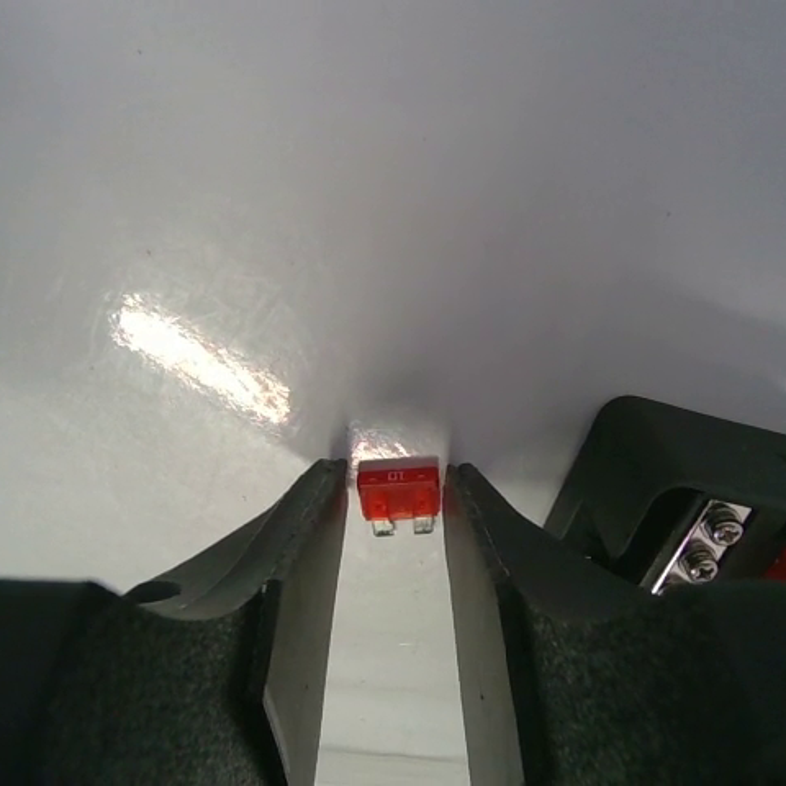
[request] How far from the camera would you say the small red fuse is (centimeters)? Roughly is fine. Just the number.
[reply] 15
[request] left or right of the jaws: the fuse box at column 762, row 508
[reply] right
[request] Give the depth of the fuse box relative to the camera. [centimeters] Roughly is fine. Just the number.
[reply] 12
